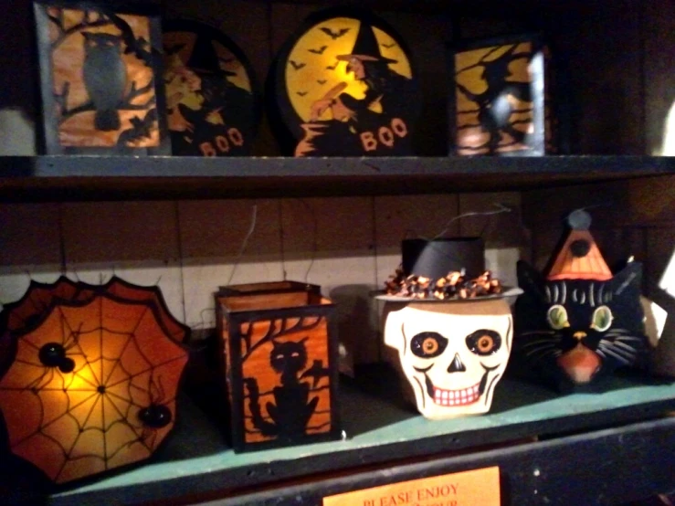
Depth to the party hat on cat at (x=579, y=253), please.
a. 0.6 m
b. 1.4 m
b

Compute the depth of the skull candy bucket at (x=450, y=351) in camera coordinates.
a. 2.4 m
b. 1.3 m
b

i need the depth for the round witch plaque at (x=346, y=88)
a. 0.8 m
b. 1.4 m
b

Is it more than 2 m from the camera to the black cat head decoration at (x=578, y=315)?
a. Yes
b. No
b

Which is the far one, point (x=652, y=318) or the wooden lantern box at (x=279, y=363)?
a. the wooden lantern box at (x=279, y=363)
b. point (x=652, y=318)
b

